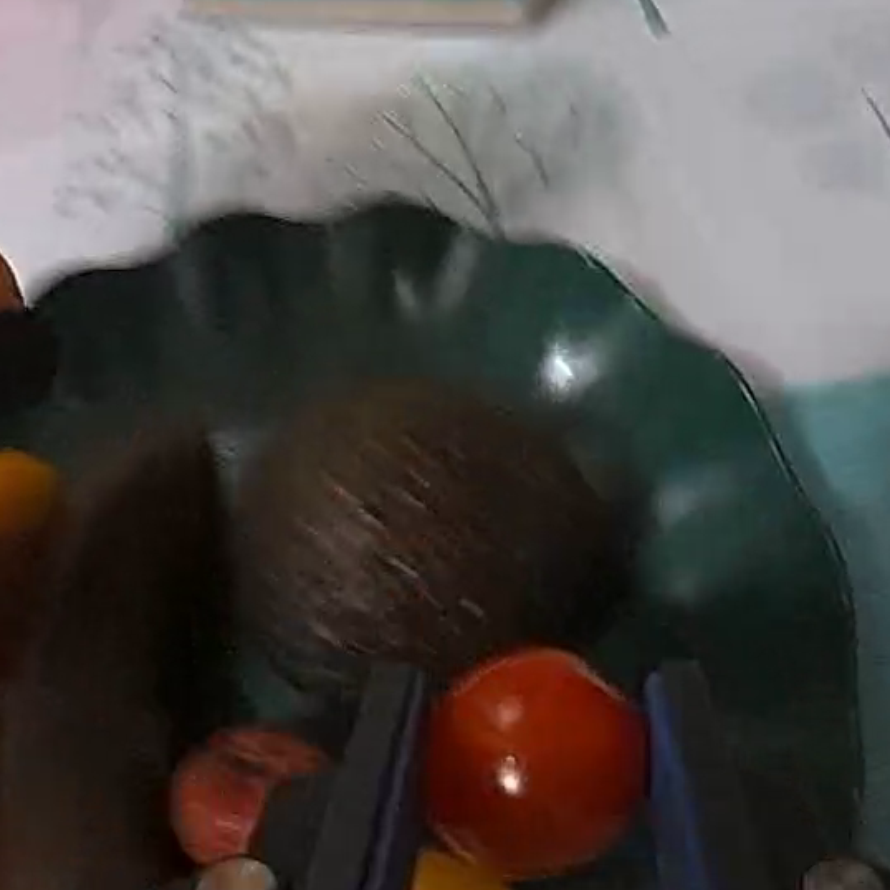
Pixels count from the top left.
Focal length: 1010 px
If you slide a card upward over the picture from the bottom, which of the red tomato at x=533, y=750 or the dark avocado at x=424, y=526 disappears sooner?
The red tomato.
Plotting raw top-origin pixel (x, y) centers on a standard y-up chart, which point sits nearer the chart's bottom, the red tomato at x=533, y=750 or the dark avocado?
The dark avocado.
